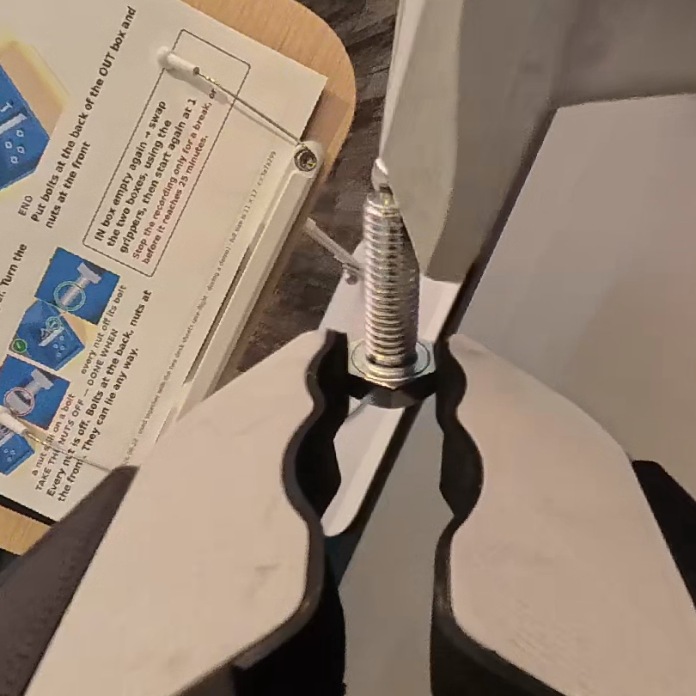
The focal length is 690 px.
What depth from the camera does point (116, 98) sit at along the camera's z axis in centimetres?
38.2

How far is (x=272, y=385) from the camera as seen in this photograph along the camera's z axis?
0.111 meters

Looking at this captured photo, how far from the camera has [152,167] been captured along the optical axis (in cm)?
38.6

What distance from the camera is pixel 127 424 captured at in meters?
0.388

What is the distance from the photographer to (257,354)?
8.441 ft

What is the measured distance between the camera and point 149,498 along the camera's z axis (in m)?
0.090

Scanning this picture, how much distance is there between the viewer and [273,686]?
2.67 inches

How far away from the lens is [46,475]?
0.388 meters

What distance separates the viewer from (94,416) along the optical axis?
0.388 m
